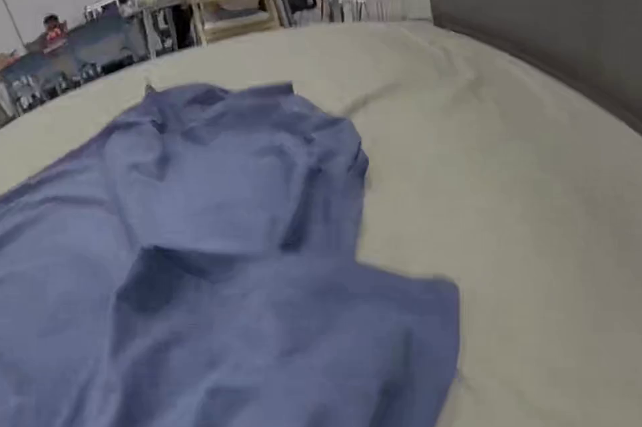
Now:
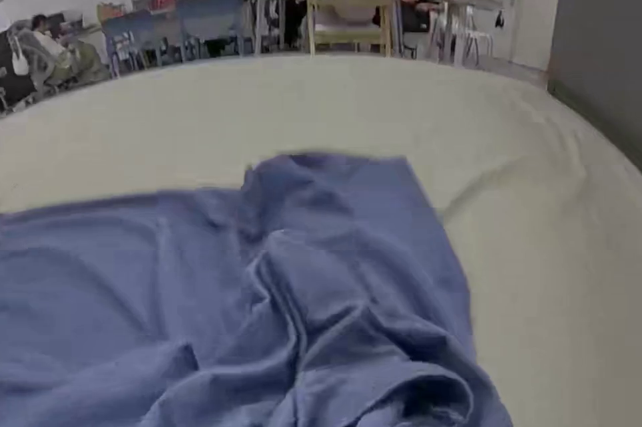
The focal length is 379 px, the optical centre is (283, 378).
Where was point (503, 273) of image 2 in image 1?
[402, 156]
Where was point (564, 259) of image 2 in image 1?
[464, 136]
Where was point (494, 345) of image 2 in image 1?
[404, 209]
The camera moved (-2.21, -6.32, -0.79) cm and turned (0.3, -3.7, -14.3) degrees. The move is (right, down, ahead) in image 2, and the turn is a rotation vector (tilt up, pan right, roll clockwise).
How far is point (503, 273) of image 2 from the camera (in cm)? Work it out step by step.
Same point in image 1: (402, 156)
Lens distortion: too large to triangulate
Depth by eye: about 26.5 cm
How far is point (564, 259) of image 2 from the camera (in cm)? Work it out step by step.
Same point in image 1: (464, 136)
Lens distortion: too large to triangulate
Depth by eye: about 27.4 cm
